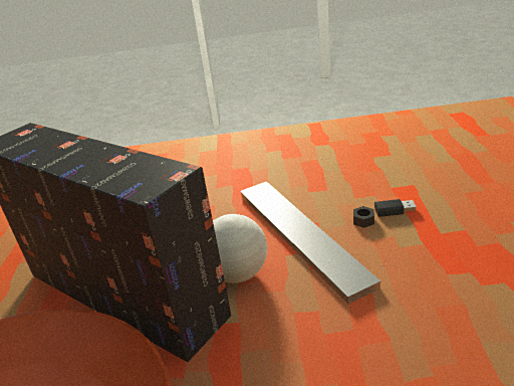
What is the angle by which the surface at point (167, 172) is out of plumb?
90 degrees

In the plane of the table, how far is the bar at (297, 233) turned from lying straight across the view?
63 degrees

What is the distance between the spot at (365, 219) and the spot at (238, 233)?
5.3 inches

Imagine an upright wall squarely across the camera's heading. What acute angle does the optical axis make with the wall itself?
59 degrees

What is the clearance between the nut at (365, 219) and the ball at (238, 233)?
3.8 inches

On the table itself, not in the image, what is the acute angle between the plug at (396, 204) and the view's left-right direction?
2 degrees

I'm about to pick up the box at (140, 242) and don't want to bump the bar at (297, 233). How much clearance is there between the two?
3.2 inches

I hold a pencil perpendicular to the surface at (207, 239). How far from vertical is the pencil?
90 degrees

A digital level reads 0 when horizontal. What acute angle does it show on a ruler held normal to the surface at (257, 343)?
90 degrees

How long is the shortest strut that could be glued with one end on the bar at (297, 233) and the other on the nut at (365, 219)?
1.3 inches

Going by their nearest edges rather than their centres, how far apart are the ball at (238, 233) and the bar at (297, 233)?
1.3 inches

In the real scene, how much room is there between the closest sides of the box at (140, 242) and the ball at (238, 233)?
0.5 inches

